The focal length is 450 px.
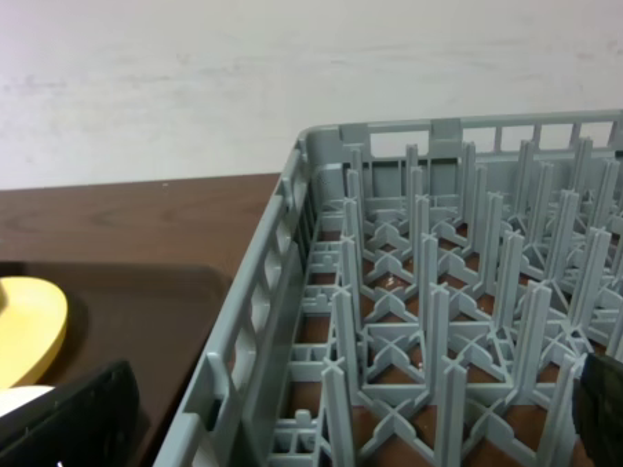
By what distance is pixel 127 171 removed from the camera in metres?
0.650

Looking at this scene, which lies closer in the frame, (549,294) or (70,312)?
(549,294)

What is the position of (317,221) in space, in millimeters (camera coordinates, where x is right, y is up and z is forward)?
(8, 13, 465)

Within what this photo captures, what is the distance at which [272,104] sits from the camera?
0.580 metres

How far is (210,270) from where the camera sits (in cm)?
42.6

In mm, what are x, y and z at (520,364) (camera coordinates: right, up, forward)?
(124, -77, 254)

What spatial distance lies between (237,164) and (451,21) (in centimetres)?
32.9

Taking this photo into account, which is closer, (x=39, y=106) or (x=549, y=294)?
(x=549, y=294)

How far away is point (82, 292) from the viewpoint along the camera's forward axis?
0.432m

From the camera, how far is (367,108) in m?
0.573

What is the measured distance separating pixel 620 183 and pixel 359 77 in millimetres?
325

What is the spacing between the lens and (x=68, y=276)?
0.454m

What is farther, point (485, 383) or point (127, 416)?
point (485, 383)

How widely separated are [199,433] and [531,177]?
40.8cm

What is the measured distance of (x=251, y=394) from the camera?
23.7 centimetres

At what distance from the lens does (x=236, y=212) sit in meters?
0.542

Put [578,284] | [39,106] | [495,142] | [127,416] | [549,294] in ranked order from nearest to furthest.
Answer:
[127,416]
[549,294]
[578,284]
[495,142]
[39,106]

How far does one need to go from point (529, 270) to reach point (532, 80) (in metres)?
0.300

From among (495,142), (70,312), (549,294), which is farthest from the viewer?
(495,142)

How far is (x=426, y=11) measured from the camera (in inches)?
20.05

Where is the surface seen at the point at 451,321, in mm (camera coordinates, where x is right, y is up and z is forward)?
(106, -66, 329)

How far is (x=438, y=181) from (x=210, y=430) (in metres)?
0.367

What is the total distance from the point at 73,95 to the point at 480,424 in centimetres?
60.6
